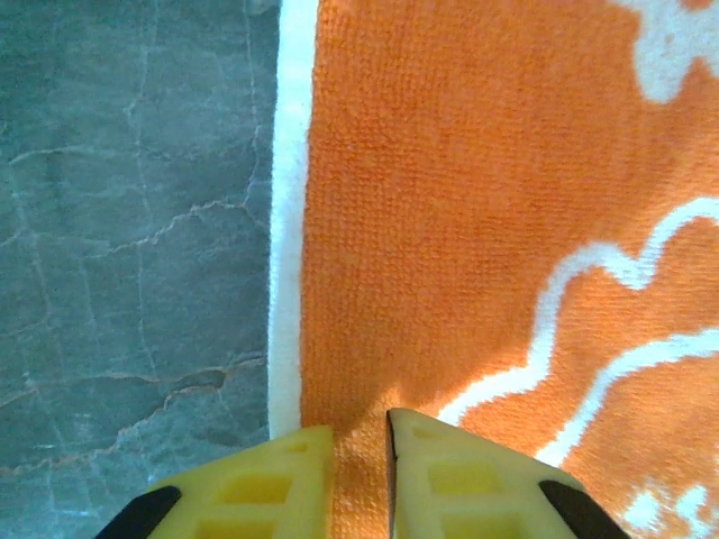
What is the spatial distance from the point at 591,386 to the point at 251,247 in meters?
0.089

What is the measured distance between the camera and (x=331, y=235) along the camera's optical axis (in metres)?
0.092

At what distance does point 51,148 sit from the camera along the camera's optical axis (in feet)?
0.267

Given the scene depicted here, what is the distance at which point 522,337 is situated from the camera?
10.3 cm

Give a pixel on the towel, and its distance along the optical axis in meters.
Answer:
(471, 225), 0.098 meters

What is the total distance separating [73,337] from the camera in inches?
3.45

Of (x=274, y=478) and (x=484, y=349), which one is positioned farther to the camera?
(x=484, y=349)

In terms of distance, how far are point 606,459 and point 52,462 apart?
130 mm

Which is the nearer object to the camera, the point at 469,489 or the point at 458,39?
the point at 469,489

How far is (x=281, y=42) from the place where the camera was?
8.7 cm

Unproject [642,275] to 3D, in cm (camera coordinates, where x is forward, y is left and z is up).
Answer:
(10.7, -7.0, -0.1)

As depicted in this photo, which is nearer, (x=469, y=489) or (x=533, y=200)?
(x=469, y=489)

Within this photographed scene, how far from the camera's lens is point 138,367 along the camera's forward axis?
91 mm

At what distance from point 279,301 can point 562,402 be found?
2.88 inches

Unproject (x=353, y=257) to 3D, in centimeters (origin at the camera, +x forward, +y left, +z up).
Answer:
(9.4, 0.0, 0.3)

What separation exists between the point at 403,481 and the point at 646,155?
92 millimetres

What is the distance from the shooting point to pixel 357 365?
3.81 inches

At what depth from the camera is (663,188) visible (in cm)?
10.4
